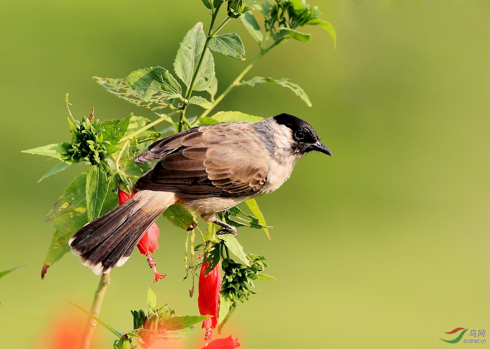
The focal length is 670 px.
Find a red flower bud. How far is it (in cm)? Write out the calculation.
Pixel: (209, 297)
Edge pixels: (208, 264), (208, 341)
Apparent size = 341 - 264 = 77 px
Actual size ≈ 5.8 cm
Distance = focal length × actual size / apparent size = 670 × 5.8 / 77 = 50.5 cm
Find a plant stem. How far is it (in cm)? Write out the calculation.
Pixel: (197, 69)
Edge pixels: (178, 131), (218, 5)
Apparent size = √((218 - 178)² + (131 - 5)²) = 132 px
Actual size ≈ 9.5 cm
Distance = focal length × actual size / apparent size = 670 × 9.5 / 132 = 48.2 cm
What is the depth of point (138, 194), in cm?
52.6
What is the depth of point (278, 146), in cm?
61.5
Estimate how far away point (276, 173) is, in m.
0.608
